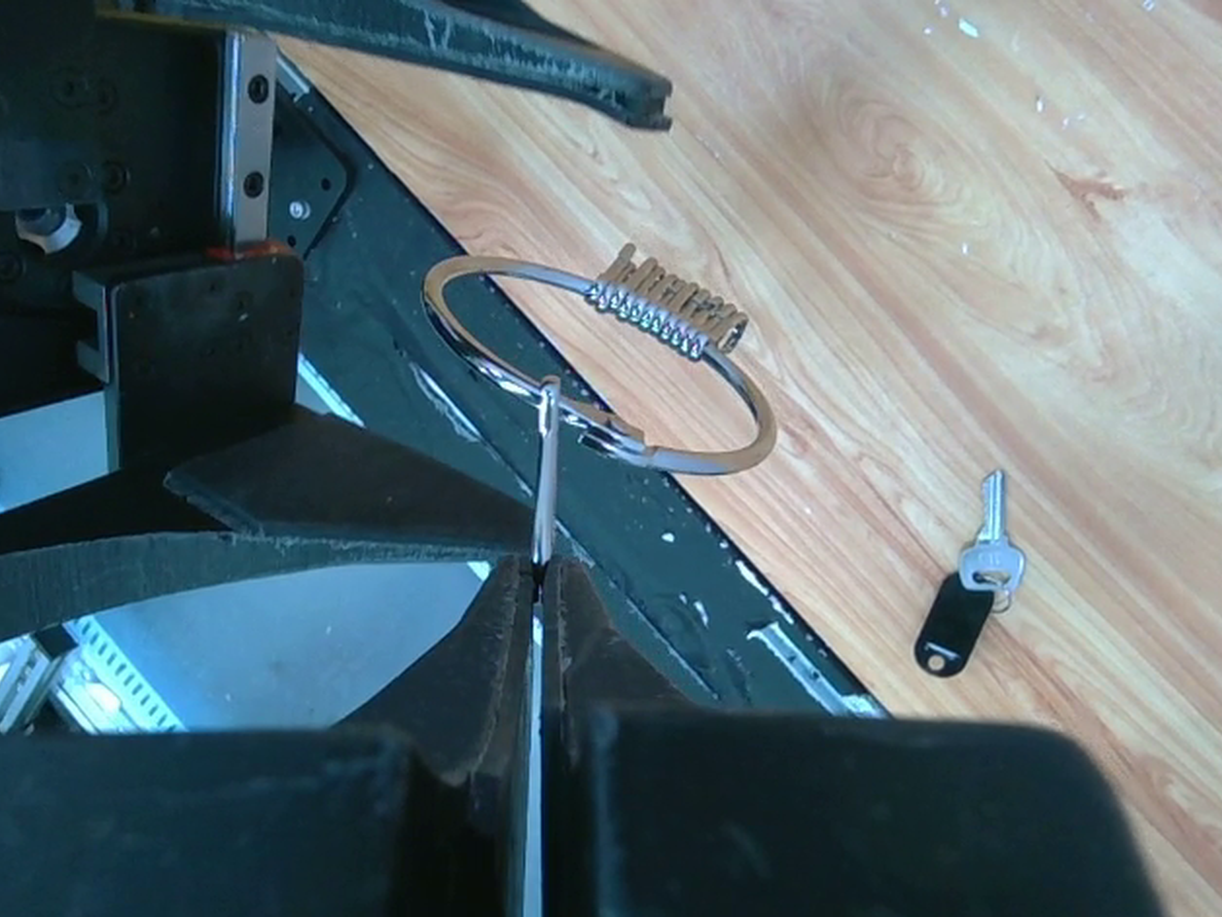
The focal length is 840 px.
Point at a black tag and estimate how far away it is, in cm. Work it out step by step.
Pixel: (960, 612)
Endpoints: (931, 671), (970, 591)
Size in pixels = sqrt((970 - 931)^2 + (671 - 591)^2) = 89 px
Actual size ≈ 3.9 cm
Distance from the camera = focal length * actual size / size in pixels = 840 * 3.9 / 89 = 36.8 cm
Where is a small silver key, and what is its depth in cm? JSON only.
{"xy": [995, 563], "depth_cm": 35.3}
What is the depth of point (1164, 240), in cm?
29.5
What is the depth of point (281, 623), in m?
0.57
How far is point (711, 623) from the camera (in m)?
0.42
